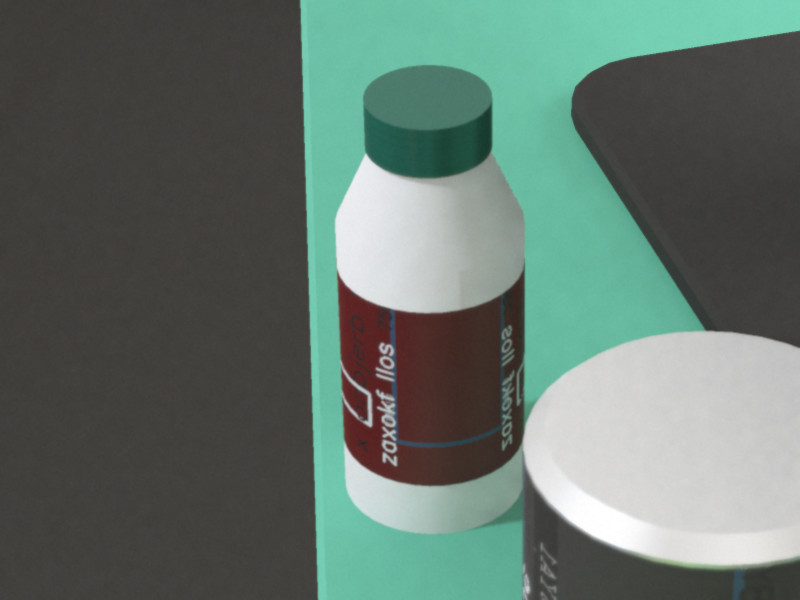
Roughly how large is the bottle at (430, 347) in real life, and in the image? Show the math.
Actual span ≈ 11.8 cm
Endpoints: (430, 65), (430, 533)
Span in pixels = 533 - 65 = 468 px
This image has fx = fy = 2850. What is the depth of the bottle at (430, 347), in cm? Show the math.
Depth = focal length × actual span / span in pixels = 2850 × 11.8 / 468 = 71.9 cm
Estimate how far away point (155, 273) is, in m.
2.25
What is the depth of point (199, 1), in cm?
262.3
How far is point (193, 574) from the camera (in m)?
1.94
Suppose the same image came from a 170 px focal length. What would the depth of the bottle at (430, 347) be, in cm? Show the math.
Depth = focal length × actual span / span in pixels = 170 × 11.8 / 468 = 4.3 cm
